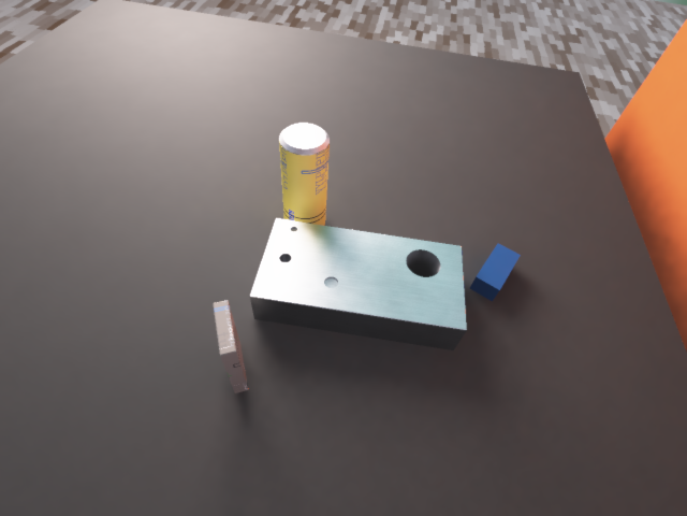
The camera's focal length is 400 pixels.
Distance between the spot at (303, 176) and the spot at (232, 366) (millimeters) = 207
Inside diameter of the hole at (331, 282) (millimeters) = 15
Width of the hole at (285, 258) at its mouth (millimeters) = 13
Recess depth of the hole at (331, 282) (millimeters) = 3
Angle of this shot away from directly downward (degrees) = 38
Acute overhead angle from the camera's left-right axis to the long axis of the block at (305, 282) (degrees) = 8
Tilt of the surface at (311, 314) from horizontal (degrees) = 90
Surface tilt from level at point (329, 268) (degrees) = 0
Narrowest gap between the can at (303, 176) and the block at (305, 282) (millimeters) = 14
